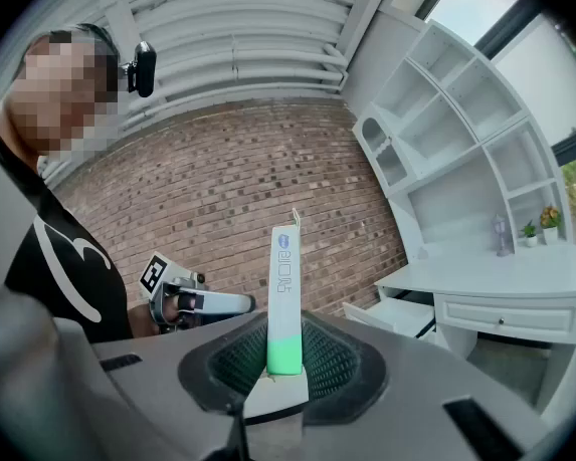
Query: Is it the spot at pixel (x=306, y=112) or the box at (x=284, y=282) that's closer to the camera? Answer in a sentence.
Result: Depth-wise, of the spot at pixel (x=306, y=112) and the box at (x=284, y=282), the nearer is the box at (x=284, y=282).
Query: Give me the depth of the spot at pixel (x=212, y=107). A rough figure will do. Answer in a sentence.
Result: Relative to the camera, the spot at pixel (x=212, y=107) sits at a depth of 1073 millimeters.
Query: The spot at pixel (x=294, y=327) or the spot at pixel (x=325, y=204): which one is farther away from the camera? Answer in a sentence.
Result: Of the spot at pixel (x=294, y=327) and the spot at pixel (x=325, y=204), the camera is farther from the spot at pixel (x=325, y=204).
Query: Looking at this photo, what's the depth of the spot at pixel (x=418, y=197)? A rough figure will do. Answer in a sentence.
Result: The camera is separated from the spot at pixel (x=418, y=197) by 972 millimeters.
